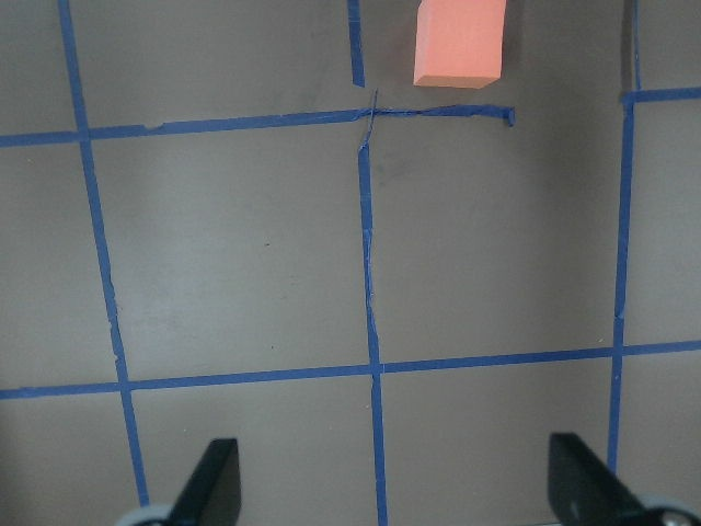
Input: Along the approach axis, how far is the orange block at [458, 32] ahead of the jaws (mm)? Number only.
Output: 245
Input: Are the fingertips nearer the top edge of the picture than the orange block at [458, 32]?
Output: no
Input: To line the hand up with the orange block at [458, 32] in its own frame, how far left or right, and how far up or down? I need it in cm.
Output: right by 6.5 / up by 20.8
